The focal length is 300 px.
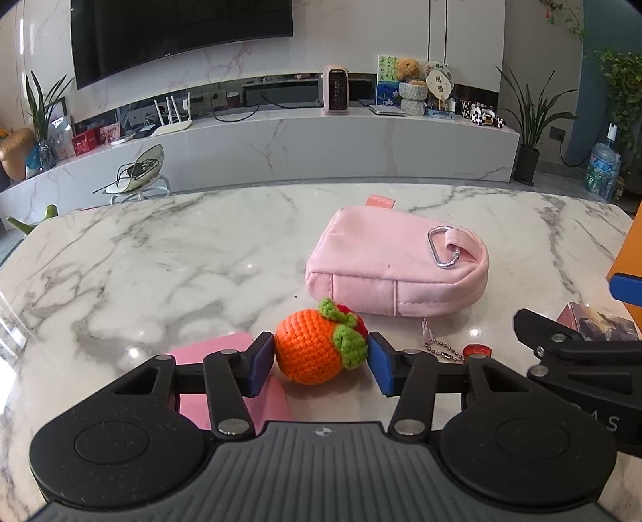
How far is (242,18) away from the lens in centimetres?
97.4

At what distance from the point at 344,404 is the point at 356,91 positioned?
62.92 inches

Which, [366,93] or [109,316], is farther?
[366,93]

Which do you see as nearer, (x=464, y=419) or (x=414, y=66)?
(x=464, y=419)

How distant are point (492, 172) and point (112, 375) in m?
1.75

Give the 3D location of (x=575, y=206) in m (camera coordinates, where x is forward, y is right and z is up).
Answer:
(0.365, 0.431, 0.106)

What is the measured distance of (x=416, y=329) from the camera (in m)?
0.20

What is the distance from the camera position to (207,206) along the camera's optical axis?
34.3cm

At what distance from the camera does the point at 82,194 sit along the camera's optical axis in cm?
126.3

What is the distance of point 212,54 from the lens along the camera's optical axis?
3.777 ft

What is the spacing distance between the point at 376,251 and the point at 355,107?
4.577 feet

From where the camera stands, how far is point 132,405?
59mm

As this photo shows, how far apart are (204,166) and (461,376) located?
144.1cm

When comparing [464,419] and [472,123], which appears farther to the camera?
[472,123]

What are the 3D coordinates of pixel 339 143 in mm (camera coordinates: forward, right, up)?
(1279, 77, 567)

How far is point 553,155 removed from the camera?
5.265 feet

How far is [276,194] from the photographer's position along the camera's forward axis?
0.36 meters

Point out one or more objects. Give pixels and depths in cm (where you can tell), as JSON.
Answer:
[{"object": "crocheted orange", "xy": [317, 349], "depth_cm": 13.3}, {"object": "red charm", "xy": [478, 349]}, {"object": "pouch", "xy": [395, 269], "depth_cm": 17.8}]
